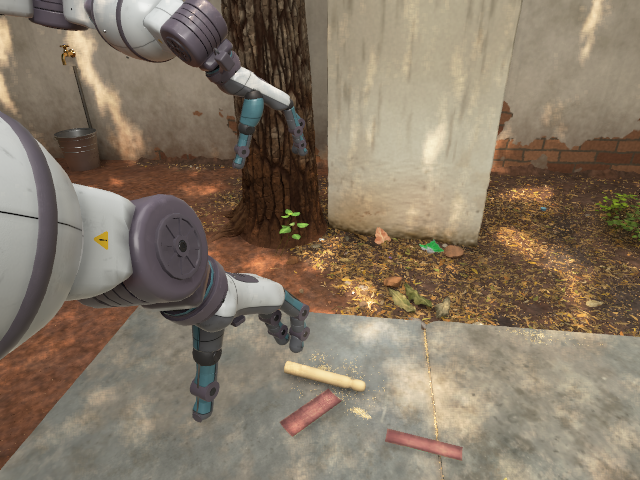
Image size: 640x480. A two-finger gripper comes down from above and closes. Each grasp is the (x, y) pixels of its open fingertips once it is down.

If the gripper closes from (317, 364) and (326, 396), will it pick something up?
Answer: Yes

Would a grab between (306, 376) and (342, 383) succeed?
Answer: No

